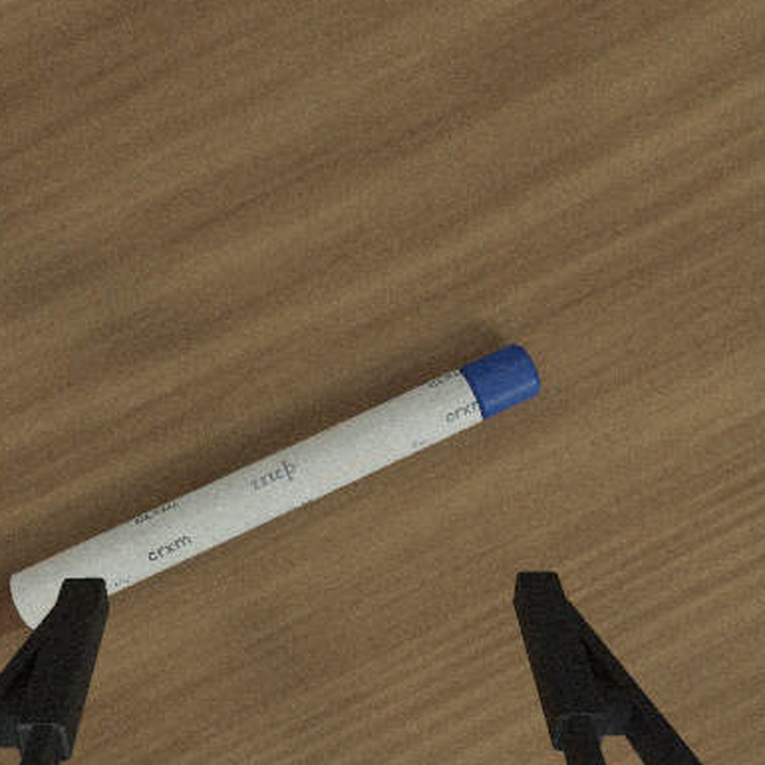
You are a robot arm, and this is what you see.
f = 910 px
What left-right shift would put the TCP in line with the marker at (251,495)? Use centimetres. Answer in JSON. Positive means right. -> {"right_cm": -1.1}
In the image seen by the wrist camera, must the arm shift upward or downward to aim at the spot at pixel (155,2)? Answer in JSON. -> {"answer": "up"}
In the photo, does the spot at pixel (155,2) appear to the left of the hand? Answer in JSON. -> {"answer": true}
